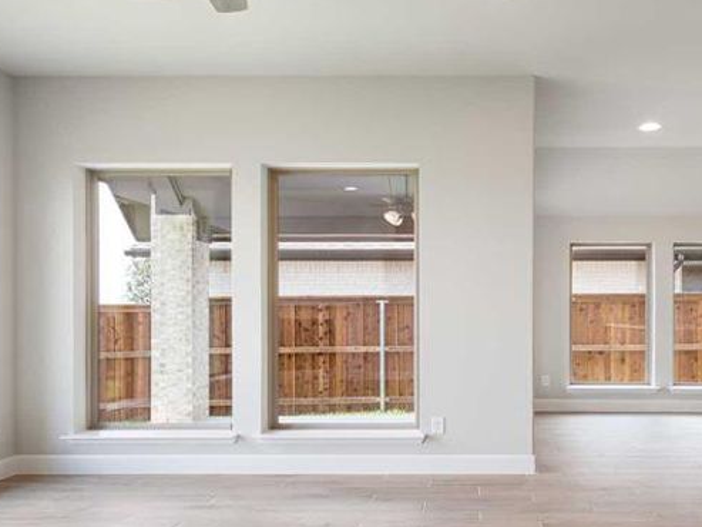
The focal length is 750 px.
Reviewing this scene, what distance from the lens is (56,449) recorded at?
5.44 meters

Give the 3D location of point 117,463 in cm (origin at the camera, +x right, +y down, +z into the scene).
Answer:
(-157, 139, 535)

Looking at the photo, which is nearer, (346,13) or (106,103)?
(346,13)

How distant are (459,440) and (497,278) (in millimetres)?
1144

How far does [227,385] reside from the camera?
5.43m

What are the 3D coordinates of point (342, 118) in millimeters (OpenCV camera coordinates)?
(-33, -976, 5278)

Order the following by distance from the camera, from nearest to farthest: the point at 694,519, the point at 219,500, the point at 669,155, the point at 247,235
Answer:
the point at 694,519, the point at 219,500, the point at 247,235, the point at 669,155

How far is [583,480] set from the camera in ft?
15.5

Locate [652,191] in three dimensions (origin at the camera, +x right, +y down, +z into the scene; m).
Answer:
(3.28, -0.79, 7.83)

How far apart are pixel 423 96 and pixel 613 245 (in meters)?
4.20

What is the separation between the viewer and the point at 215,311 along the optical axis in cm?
551

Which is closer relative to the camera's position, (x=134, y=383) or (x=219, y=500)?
(x=219, y=500)

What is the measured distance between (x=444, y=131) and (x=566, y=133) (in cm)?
192

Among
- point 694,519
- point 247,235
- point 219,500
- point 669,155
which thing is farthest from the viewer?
point 669,155

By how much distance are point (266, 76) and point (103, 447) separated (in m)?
2.78

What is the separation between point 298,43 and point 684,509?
11.6ft

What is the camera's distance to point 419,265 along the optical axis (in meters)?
5.10

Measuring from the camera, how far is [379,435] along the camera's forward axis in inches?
202

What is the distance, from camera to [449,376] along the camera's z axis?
5024 mm

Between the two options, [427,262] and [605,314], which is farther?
[605,314]

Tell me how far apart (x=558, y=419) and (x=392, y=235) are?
11.1 feet

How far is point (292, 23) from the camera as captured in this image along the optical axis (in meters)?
4.37

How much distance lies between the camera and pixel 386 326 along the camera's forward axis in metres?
5.53
